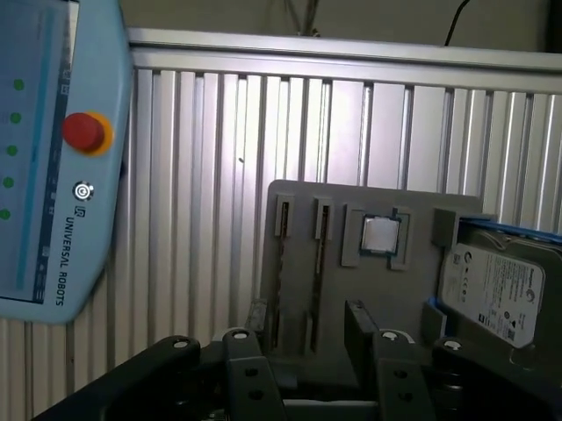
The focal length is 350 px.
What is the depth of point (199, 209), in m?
0.33
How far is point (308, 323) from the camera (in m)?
0.32
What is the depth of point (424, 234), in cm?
33.2
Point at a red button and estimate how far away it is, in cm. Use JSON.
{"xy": [82, 131], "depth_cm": 27.0}
